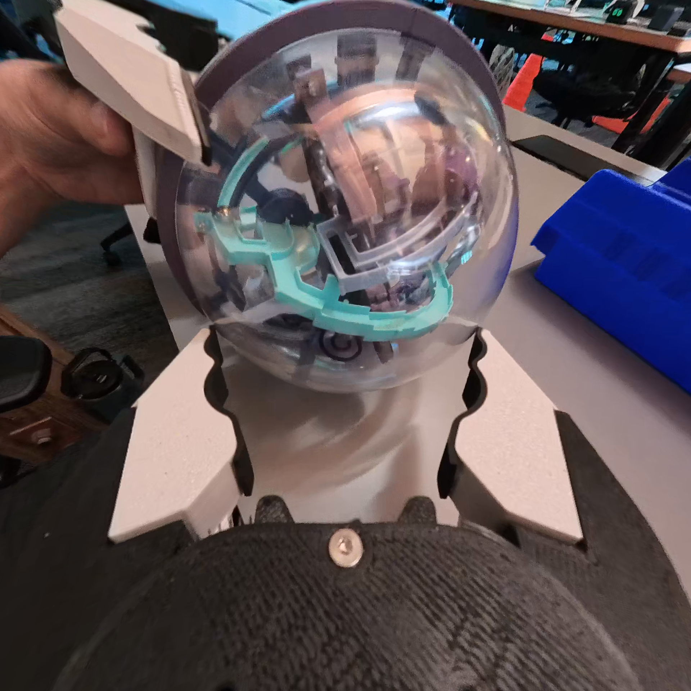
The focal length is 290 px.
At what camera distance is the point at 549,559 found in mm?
52

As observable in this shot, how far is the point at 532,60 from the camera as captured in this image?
2.62 m

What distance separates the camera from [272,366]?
120 millimetres

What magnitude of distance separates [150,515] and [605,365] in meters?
0.30

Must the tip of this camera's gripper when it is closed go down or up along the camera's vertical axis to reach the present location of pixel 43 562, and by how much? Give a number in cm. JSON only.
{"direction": "down", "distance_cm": 5.2}

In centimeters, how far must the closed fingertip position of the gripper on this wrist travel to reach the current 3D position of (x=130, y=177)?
15.1

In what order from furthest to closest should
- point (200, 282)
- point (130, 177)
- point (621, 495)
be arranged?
point (130, 177) → point (200, 282) → point (621, 495)

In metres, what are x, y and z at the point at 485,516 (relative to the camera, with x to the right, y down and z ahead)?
(0.031, 0.038, 0.063)

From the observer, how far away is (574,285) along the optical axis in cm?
25.8

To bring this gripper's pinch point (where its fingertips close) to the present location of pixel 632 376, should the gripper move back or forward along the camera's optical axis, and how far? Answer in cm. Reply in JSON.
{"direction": "forward", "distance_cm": 7.5}

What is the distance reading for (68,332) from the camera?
3.497 ft

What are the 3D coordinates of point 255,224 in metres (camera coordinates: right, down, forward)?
(-0.029, -0.039, 0.094)

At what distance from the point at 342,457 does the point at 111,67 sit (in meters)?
0.18

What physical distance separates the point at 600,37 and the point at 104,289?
2324mm

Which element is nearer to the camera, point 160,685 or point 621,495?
point 160,685

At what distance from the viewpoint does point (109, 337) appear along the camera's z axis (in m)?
1.07

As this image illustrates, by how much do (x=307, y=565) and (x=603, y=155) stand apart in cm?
73.4

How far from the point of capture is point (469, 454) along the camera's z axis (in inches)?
2.75

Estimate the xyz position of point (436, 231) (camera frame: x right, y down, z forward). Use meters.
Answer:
(0.030, -0.037, 0.094)

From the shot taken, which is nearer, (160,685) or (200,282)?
(160,685)

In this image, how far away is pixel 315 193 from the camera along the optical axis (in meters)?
0.09

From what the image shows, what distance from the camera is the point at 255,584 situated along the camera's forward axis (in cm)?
4.5

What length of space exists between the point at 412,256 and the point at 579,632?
8.8 cm

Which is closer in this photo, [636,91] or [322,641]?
[322,641]

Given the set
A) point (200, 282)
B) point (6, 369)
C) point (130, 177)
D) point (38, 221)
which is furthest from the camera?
point (38, 221)

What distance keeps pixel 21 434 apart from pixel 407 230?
97.9cm

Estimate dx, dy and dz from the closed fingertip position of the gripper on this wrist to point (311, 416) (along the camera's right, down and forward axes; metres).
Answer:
(-0.022, 0.060, 0.036)
